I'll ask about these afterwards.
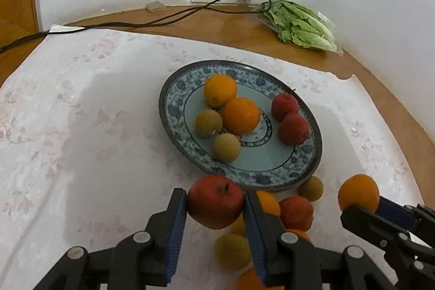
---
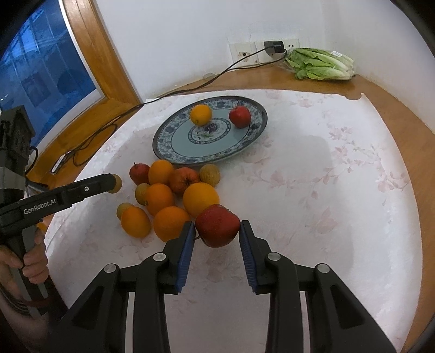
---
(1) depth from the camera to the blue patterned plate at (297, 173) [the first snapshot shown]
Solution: Somewhere near 19.4 centimeters.
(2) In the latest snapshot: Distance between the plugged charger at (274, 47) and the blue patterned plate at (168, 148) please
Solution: approx 44.6 centimeters
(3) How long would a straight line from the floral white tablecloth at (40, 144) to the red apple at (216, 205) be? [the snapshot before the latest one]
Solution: That's roughly 16.6 centimeters.
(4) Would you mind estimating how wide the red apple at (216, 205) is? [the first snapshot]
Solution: I'd put it at 2.9 centimeters.
